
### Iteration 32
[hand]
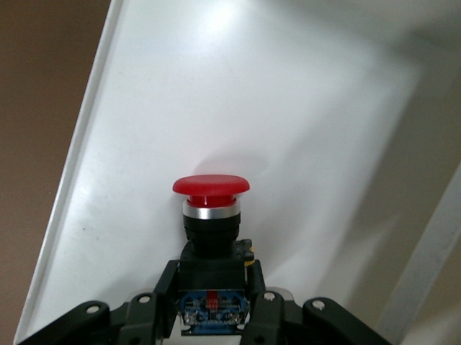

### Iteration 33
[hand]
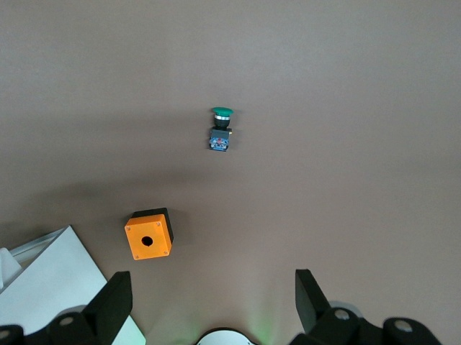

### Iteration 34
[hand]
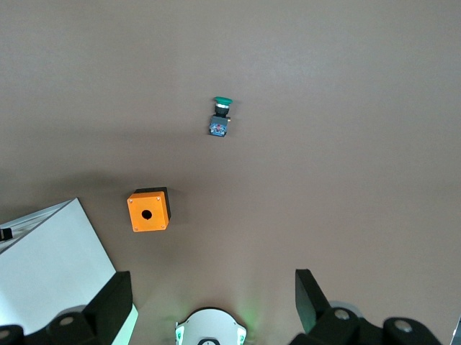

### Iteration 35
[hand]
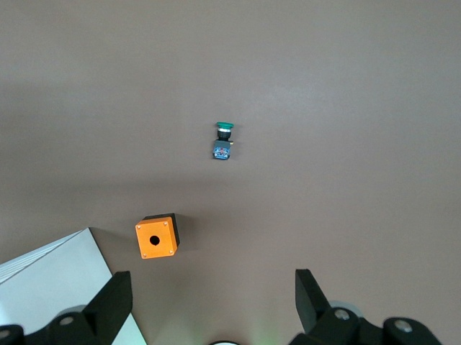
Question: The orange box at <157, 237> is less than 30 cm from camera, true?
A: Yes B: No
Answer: B

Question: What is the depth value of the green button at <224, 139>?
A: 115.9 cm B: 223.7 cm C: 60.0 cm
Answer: C

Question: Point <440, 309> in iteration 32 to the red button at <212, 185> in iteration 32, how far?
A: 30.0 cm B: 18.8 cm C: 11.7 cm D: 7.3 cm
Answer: B

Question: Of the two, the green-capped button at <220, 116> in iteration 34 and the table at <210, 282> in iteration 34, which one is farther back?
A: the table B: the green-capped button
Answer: A

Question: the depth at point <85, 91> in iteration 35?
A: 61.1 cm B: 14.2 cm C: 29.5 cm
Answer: A

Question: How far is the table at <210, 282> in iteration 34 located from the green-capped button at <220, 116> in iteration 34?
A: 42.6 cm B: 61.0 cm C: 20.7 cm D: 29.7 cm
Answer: A

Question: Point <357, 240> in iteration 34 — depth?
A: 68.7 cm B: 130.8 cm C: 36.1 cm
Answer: A

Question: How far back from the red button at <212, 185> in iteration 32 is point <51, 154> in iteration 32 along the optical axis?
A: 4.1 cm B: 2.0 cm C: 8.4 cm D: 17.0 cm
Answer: D

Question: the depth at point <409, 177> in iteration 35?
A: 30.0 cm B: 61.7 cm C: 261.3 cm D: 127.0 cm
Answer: B

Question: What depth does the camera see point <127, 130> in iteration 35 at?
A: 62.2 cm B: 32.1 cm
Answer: A

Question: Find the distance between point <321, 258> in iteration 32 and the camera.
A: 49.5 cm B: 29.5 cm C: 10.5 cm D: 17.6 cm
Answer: D

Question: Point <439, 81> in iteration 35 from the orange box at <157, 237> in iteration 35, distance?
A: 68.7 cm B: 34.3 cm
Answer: A

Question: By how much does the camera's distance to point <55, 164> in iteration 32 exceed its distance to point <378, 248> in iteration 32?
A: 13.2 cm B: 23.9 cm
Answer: A

